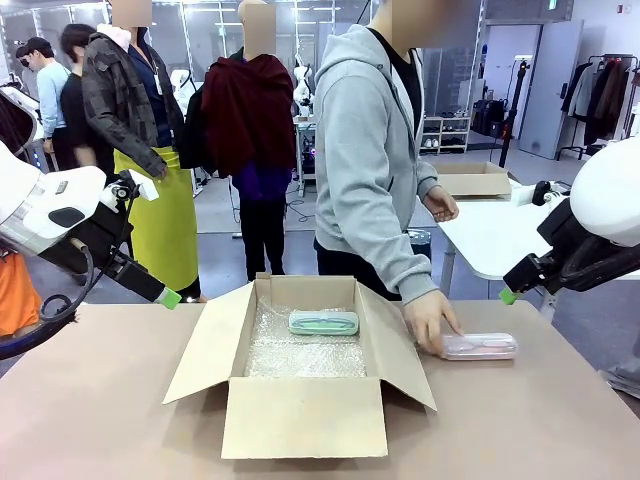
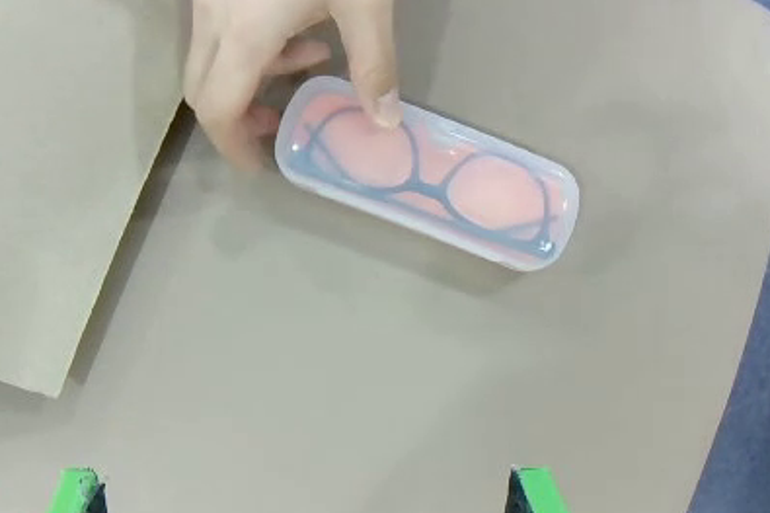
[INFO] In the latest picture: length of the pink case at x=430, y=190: 6 inches
